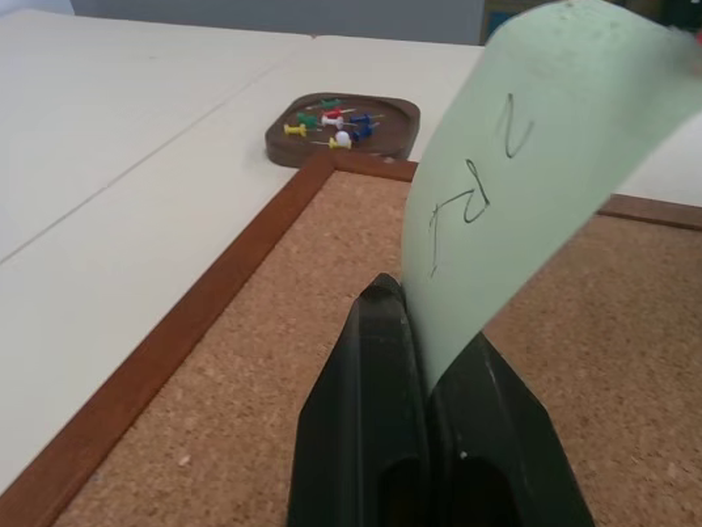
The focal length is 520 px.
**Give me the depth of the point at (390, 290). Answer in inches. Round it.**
3 in

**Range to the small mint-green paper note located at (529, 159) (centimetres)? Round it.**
6 cm

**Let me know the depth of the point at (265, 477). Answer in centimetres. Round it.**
14 cm

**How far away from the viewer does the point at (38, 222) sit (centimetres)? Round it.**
27 cm

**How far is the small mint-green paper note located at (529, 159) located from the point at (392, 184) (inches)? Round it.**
8 in

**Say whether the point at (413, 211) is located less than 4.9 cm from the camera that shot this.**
no

